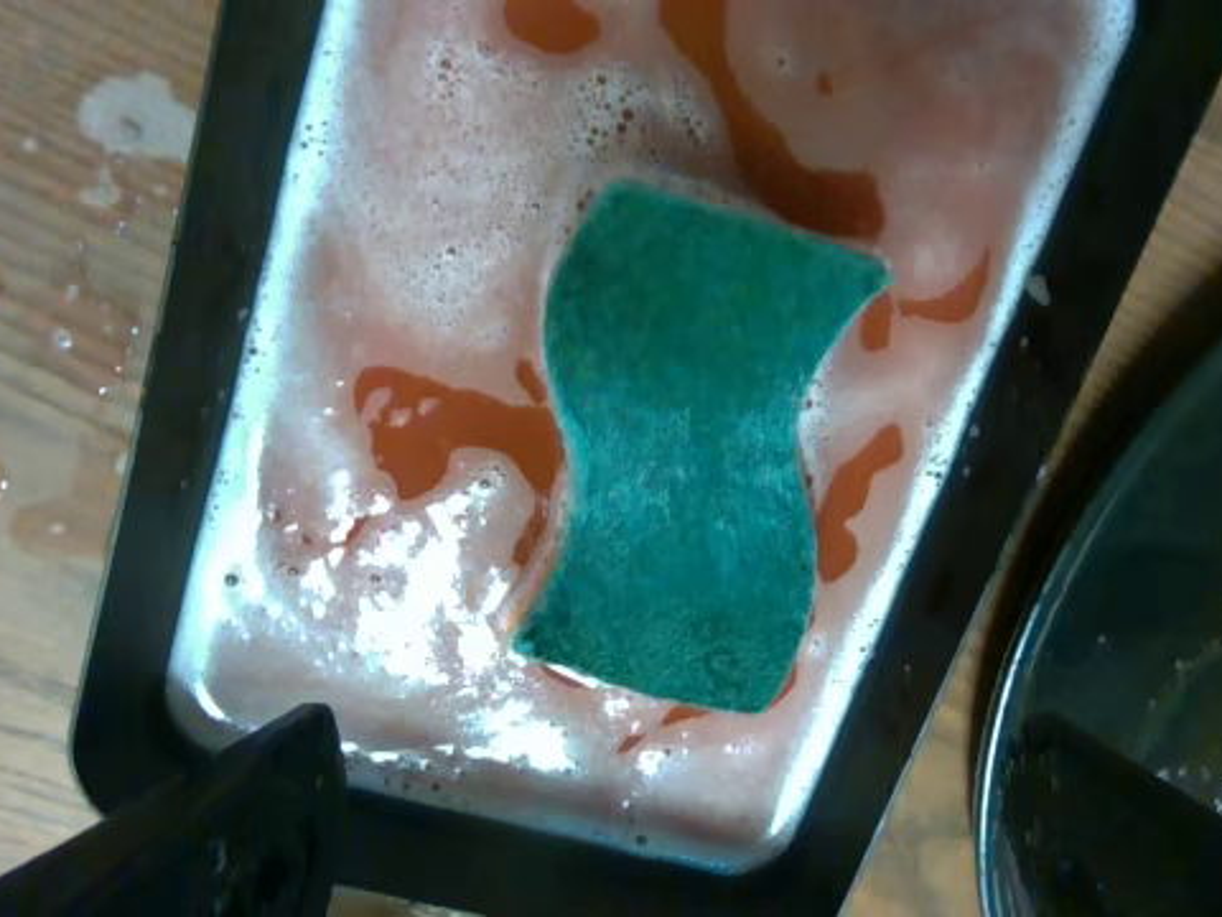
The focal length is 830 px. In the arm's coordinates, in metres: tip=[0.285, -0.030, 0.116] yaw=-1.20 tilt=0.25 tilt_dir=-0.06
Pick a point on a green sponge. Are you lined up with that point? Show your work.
Green sponge: pixel (683, 459)
Spot straight below the gripper: (628, 519)
Gap right in the image ~ 0.013 m
Gap up in the image ~ 0.013 m
Image right, in the arm's axes = (cos(yaw), sin(yaw)) = (cos(-1.20), sin(-1.20)) = (0.362, -0.932)
Image up, in the arm's axes = (-sin(yaw), cos(yaw)) = (0.932, 0.362)
Move = gap right * image right + gap up * image up = 0.013 * (0.362, -0.932) + 0.013 * (0.932, 0.362) = (0.017, -0.007) m
New position = tip + move = (0.285, -0.030) + (0.017, -0.007) = (0.302, -0.037) m
Length of the move = sqrt(0.017**2 + (-0.007)**2) = 0.018 m
Lined up (within 0.02 m)? 0.018 < 0.02, so yes
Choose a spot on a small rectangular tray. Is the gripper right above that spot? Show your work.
Small rectangular tray: pixel (156, 640)
Spot straight below the gripper: (628, 519)
Gap right in the image ~ -0.116 m
Gap up in the image ~ -0.035 m
Image right, in the arm's axes = (cos(yaw), sin(yaw)) = (cos(-1.20), sin(-1.20)) = (0.362, -0.932)
Image up, in the arm's axes = (-sin(yaw), cos(yaw)) = (0.932, 0.362)
Move = gap right * image right + gap up * image up = -0.116 * (0.362, -0.932) + (-0.035) * (0.932, 0.362) = (-0.075, 0.095) m
New position = tip + move = (0.285, -0.030) + (-0.075, 0.095) = (0.210, 0.065) m
Length of the move = sqrt((-0.075)**2 + 0.095**2) = 0.121 m
Lined up (within 0.02 m)? 0.121 >= 0.02, so no
